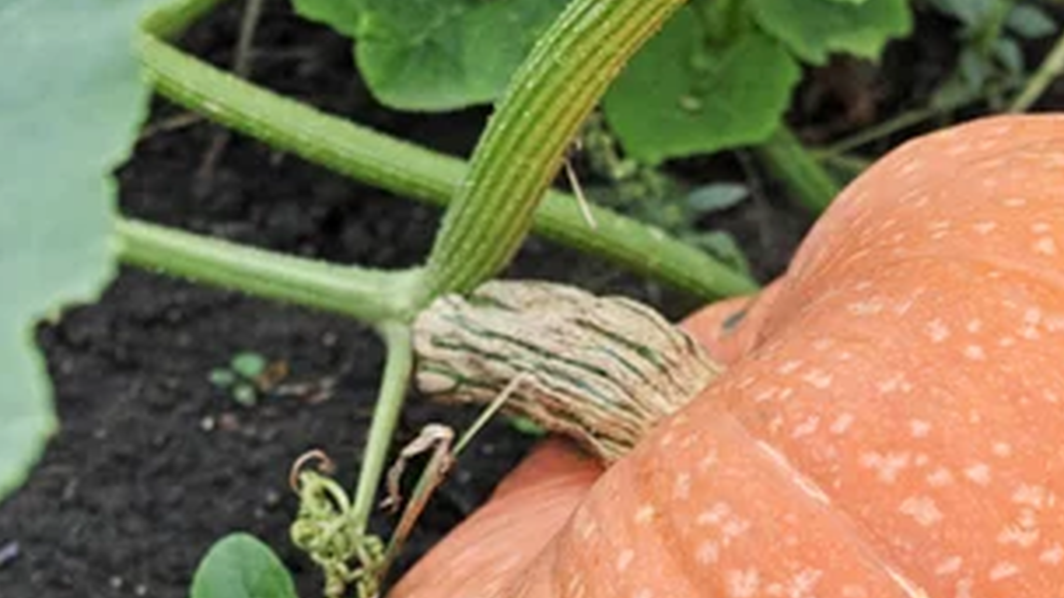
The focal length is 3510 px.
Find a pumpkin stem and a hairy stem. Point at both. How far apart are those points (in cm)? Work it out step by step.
Pumpkin stem: pixel (561, 361), depth ≈ 78.2 cm
Hairy stem: pixel (421, 169), depth ≈ 87.1 cm
Offset in the image plane ≈ 6.6 cm
Depth offset = 87.1 − 78.2 = 8.9 cm
Total distance = √(offset in the image plane² + depth offset²) = √(6.6² + 8.9²) = 11.1 cm
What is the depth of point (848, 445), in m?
0.70
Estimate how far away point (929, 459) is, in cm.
69.2
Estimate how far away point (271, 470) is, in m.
0.92
